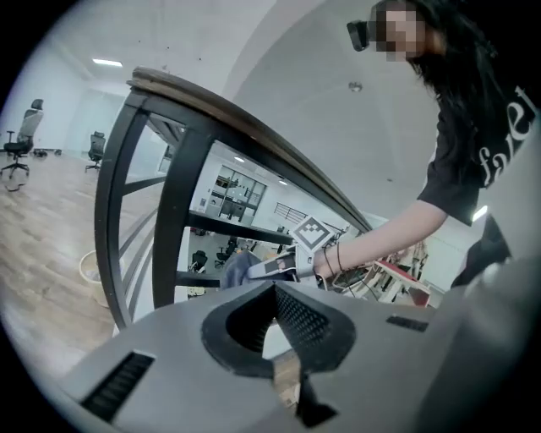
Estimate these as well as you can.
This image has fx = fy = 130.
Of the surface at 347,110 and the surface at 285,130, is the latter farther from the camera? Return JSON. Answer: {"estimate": true}
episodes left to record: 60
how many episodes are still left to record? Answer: 60 episodes are left.
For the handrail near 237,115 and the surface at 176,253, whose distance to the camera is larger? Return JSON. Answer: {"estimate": "surface at 176,253"}
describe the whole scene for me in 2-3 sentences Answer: The camera looks over a grey gripper body with black textured jaws into a bright room with a light wood-look floor. A dark railing runs through the middle, with office chairs off to the left. On the right, a person with long dark hair and a black top has an arm extended, with a device carrying a black-and-white square marker near their hand.
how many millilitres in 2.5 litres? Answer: 2500 ml
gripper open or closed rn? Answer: It looks open, with a gap between the jaws.
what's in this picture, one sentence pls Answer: A fisheye view past a gripper shows a person in a black T-shirt reaching out beside a dark railing in a bright indoor space with office chairs.
